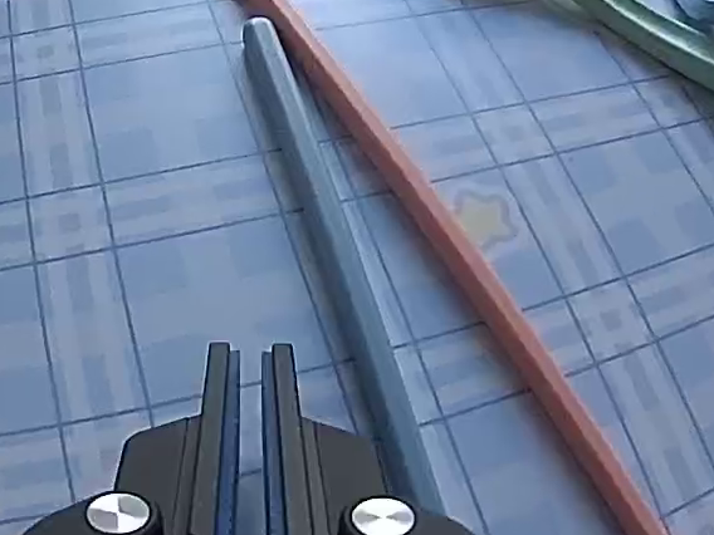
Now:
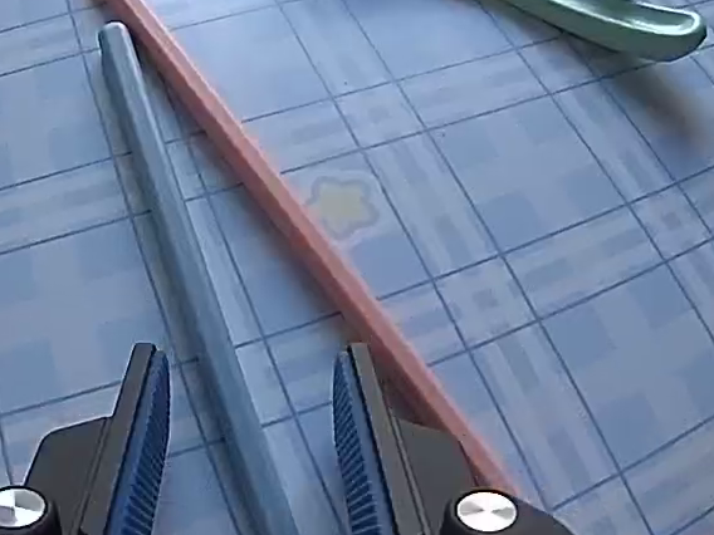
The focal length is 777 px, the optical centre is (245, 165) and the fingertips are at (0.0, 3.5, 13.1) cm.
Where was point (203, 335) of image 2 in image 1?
[363, 335]
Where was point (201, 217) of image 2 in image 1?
[354, 220]
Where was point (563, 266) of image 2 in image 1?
[677, 293]
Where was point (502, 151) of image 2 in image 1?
[622, 178]
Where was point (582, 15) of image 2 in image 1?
[692, 57]
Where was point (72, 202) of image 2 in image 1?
[221, 195]
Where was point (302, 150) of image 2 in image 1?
[445, 161]
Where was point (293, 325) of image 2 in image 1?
[441, 331]
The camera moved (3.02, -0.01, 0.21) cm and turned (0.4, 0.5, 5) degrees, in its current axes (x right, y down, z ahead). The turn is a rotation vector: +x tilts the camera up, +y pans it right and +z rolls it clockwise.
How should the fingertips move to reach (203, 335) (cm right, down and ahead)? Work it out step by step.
In image 1: (363, 335)
Lens distortion: small
Without the rotation = (363, 335) rotated by (-0.4, -0.5, -5) degrees = (371, 330)
Disparity in x = 371 - 203 = 168 px
Pixels from centre = 371 - 245 = 126 px
Depth = (focal length · move right - pixels from centre · move ahead) / disparity = (777 · 3.02 - 126 · 0.21) / 168 = (2346.54 - 26.46) / 168 = 2320.08 / 168 = 13.8 cm
Right of the camera = (x - centre x) · depth / focal length = (203 - 245) · 13.8 / 777 = -0.7 cm
Down from the camera = (y - centre y) · depth / focal length = (335 - 165) · 13.8 / 777 = 3.0 cm
Offset = (right, down, depth) - fingertips = (-0.7, 3.0, 13.8) - (0.0, 3.5, 13.1) = (-0.7, -0.5, 0.7) cm
Between the fingers? maybe
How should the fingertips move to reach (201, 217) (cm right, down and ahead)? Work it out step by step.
In image 1: (354, 220)
Lens distortion: small
Without the rotation = (354, 220) rotated by (-0.4, -0.5, -5) degrees = (352, 216)
Disparity in x = 352 - 201 = 151 px
Pixels from centre = 352 - 245 = 107 px
Depth = (focal length · move right - pixels from centre · move ahead) / disparity = (777 · 3.02 - 107 · 0.21) / 151 = (2346.54 - 22.47) / 151 = 2324.07 / 151 = 15.4 cm
Right of the camera = (x - centre x) · depth / focal length = (201 - 245) · 15.4 / 777 = -0.9 cm
Down from the camera = (y - centre y) · depth / focal length = (217 - 165) · 15.4 / 777 = 1.0 cm
Offset = (right, down, depth) - fingertips = (-0.9, 1.0, 15.4) - (0.0, 3.5, 13.1) = (-0.9, -2.5, 2.3) cm
Between the fingers? no
